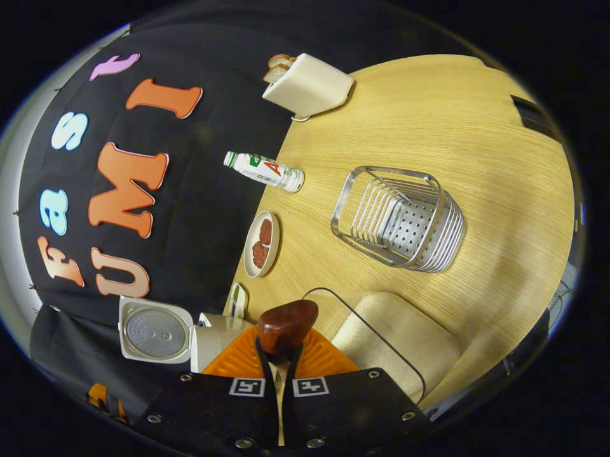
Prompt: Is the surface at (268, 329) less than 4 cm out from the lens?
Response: No.

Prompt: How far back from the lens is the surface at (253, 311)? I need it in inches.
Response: ~21.3 in.

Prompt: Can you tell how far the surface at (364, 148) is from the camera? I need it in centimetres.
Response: ~30.6 cm.

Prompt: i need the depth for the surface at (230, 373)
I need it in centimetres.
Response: ~6.6 cm.

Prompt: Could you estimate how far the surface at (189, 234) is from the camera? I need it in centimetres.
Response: ~70.2 cm.

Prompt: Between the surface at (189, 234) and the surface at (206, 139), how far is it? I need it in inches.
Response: ~16.5 in.

